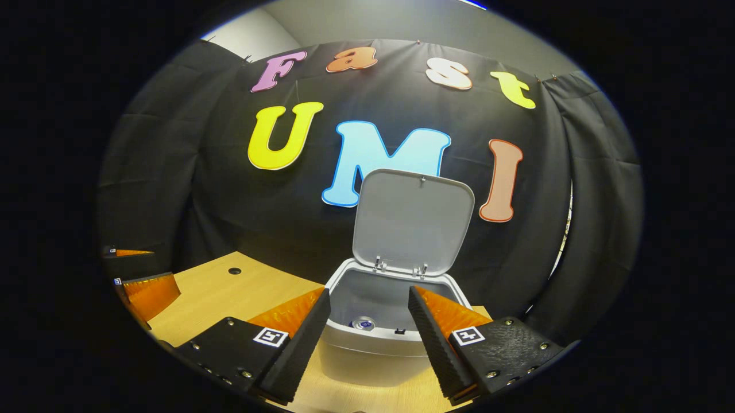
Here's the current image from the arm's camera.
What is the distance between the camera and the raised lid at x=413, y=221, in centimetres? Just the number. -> 29.2
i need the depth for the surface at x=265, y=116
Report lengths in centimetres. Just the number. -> 55.0
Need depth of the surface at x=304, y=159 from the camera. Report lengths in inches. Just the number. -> 21.4
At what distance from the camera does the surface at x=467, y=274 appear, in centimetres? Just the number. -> 54.1
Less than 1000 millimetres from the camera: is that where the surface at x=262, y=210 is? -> Yep
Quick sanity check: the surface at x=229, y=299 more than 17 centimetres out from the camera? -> Yep
